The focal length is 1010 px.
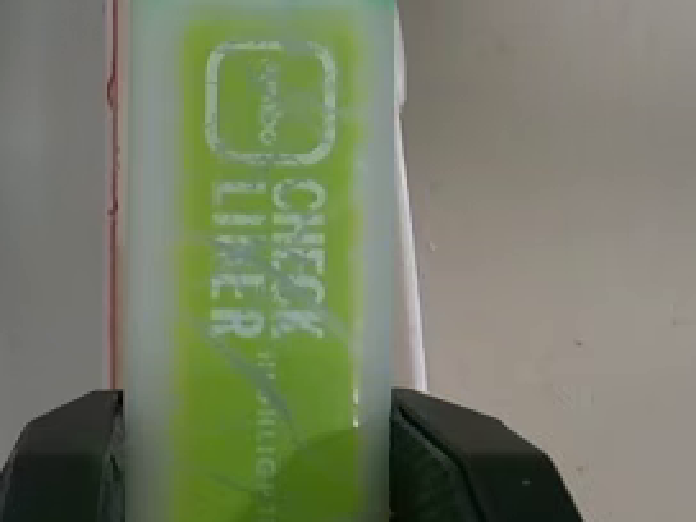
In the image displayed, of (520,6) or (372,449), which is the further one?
(520,6)

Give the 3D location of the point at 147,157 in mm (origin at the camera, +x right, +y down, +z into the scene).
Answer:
(-19, -10, 95)

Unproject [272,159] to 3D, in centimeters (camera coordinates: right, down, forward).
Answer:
(-0.7, -0.9, 9.3)

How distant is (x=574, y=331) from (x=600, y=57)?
44 millimetres

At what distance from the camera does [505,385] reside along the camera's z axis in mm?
121

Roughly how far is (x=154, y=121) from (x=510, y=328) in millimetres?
53

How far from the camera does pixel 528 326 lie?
5.01 inches

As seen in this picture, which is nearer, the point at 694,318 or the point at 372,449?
the point at 372,449

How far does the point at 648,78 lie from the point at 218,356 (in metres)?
0.089

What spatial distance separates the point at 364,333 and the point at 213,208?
18mm

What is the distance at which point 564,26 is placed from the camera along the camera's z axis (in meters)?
0.154

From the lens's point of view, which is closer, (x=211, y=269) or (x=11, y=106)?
(x=211, y=269)

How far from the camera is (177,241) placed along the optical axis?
9.2 centimetres

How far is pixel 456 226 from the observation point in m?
0.131

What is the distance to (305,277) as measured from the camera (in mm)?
92

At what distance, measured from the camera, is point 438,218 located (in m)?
0.131

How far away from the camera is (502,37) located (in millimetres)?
151

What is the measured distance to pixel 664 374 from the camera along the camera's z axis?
134 millimetres

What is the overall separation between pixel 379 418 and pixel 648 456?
0.049 meters

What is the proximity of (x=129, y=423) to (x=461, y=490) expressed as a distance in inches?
1.29

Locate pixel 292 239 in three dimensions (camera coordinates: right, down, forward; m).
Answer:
(-0.005, -0.002, 0.092)
